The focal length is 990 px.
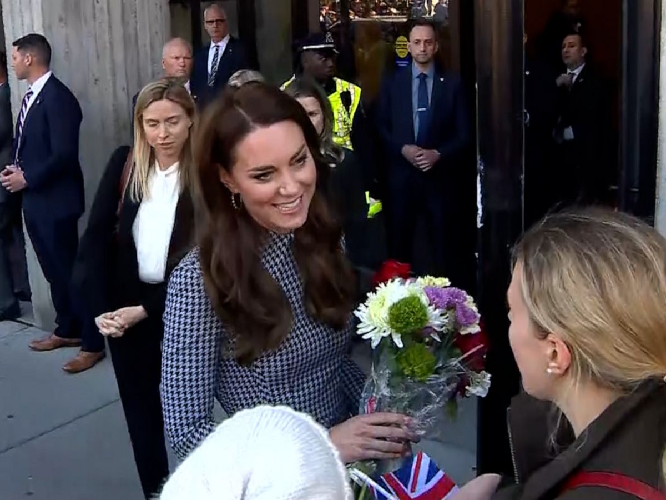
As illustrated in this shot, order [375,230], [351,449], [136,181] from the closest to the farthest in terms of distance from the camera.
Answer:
[351,449] → [136,181] → [375,230]

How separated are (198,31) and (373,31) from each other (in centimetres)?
143

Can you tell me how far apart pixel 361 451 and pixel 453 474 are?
240cm

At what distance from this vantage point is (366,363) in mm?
4841

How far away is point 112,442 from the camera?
492 cm

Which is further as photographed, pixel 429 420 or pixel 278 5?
pixel 278 5

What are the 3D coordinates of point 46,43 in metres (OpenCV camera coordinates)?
(-1.72, -1.24, 6.00)

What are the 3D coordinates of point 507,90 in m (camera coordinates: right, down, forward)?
(0.40, -0.37, 2.28)

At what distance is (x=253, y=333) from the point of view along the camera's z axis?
2162mm

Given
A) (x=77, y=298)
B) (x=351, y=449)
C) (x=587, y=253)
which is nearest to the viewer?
(x=587, y=253)

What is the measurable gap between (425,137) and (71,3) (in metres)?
2.36

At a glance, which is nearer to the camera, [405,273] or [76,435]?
[405,273]

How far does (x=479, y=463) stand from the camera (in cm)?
267

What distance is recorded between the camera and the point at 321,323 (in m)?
2.30

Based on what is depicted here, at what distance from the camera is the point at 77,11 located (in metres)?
6.24

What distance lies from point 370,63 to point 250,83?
5638 mm

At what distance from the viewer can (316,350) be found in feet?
7.49

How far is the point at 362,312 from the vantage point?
81.9 inches

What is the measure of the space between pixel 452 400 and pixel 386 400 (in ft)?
0.53

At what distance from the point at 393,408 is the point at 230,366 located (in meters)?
0.40

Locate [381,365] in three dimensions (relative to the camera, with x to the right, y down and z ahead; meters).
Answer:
(0.10, 0.24, 2.03)

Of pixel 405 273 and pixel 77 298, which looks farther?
pixel 77 298

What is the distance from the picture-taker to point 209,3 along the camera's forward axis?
7932 millimetres
